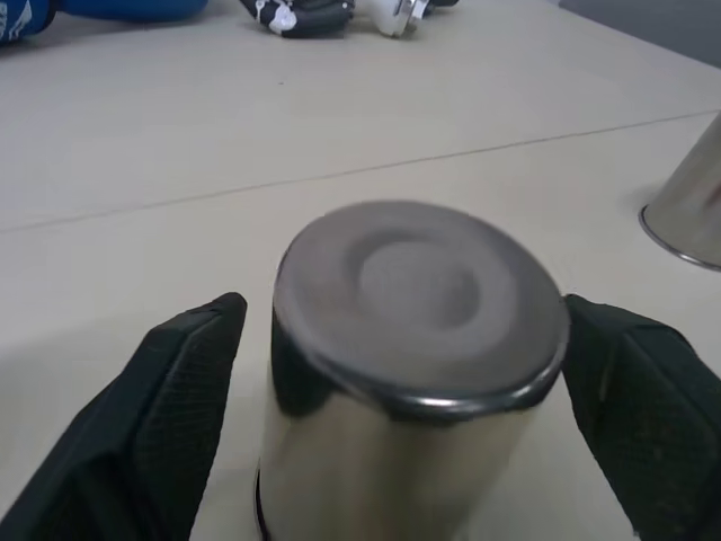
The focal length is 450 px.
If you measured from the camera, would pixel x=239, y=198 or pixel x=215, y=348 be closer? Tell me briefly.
Closer: pixel x=215, y=348
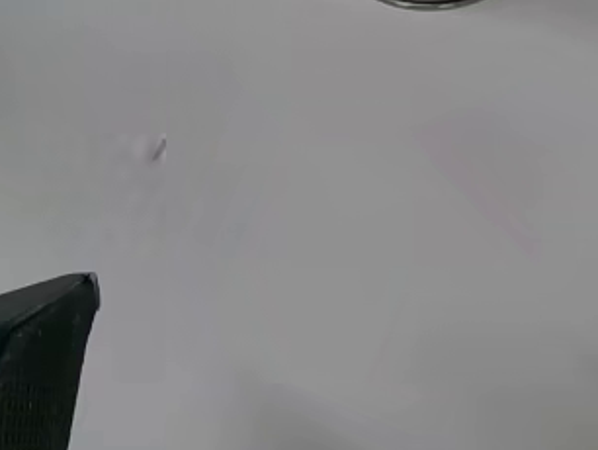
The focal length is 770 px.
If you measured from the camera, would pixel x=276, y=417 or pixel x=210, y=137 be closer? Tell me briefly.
Closer: pixel x=276, y=417
